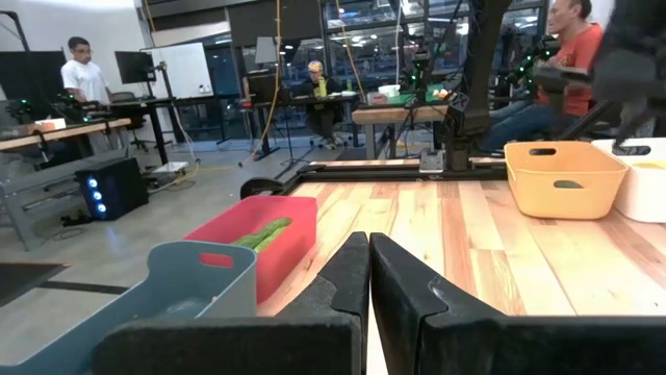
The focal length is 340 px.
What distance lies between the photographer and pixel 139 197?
3.189 m

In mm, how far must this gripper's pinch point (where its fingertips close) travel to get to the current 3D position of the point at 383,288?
27

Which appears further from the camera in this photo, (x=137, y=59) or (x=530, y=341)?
(x=137, y=59)

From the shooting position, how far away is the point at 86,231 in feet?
9.082

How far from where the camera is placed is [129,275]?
203.6 cm

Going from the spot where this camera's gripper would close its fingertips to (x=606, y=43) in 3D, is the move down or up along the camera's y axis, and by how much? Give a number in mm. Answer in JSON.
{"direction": "up", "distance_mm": 195}

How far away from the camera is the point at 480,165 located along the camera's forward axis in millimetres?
748

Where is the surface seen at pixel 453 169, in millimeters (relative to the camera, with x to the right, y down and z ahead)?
(251, -47, 725)

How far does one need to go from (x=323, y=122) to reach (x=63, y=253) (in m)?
2.618

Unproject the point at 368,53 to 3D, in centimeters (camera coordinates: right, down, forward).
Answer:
(36.8, -156.5, 382.9)

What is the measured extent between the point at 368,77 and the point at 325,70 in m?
0.515

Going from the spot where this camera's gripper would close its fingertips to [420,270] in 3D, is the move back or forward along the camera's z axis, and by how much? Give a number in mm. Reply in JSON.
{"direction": "back", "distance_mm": 32}

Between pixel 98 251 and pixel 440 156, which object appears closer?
pixel 440 156

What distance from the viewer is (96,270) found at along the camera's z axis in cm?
214.2

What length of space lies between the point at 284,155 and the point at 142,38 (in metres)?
2.424

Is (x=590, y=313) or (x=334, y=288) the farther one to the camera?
(x=590, y=313)

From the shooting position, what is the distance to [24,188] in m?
2.565

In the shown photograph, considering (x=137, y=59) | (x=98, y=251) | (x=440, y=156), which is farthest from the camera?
(x=137, y=59)

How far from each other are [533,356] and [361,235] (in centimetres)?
7.0

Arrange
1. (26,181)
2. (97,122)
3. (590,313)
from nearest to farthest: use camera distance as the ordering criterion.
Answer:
(590,313), (26,181), (97,122)

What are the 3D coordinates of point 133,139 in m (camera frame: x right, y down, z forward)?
(-2.367, -0.609, 3.906)

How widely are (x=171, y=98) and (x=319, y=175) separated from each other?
350.4 centimetres

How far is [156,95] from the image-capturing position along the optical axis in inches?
146.76

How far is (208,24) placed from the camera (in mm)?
4093

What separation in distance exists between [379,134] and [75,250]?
2480 mm

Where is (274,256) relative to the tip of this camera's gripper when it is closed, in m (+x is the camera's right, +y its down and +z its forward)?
(-0.084, 0.058, 0.289)

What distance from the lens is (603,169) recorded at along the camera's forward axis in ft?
1.765
